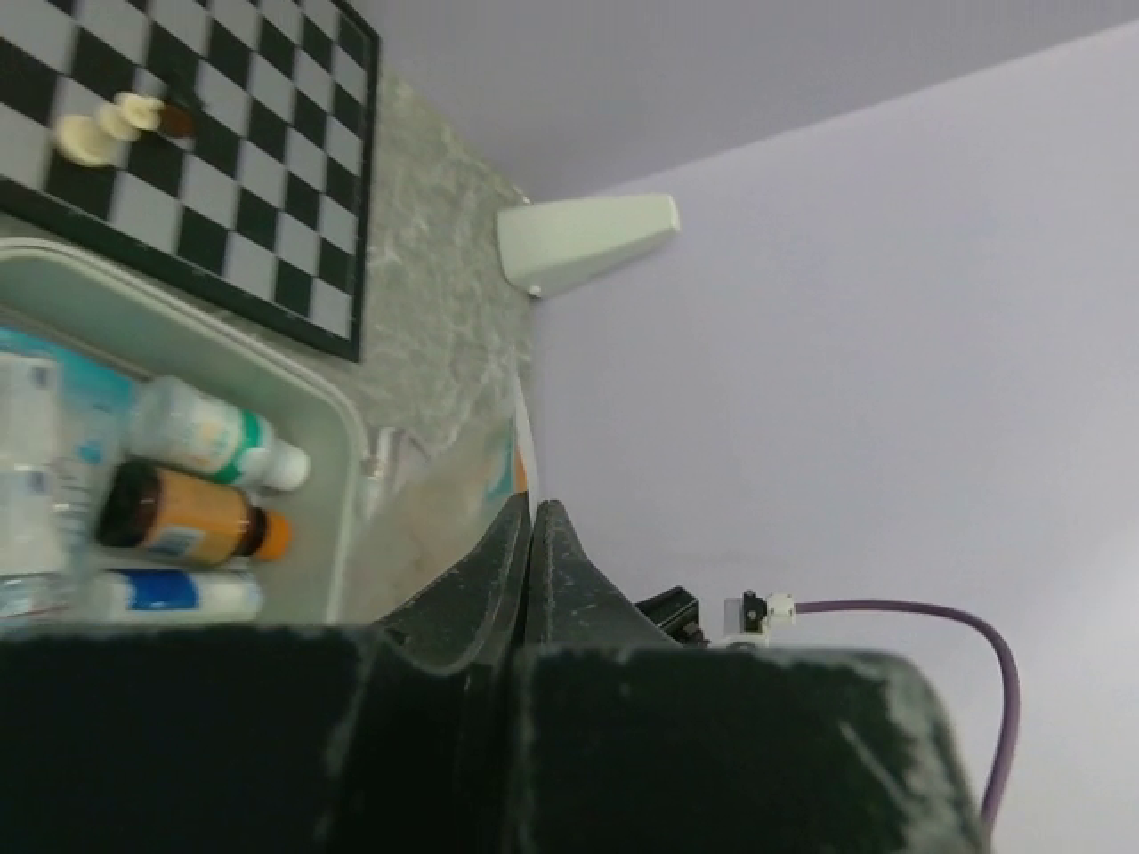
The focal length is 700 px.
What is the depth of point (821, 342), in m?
0.723
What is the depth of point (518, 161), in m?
0.817
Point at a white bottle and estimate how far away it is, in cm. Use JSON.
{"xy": [152, 596], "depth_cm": 34.3}
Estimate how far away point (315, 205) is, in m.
0.517
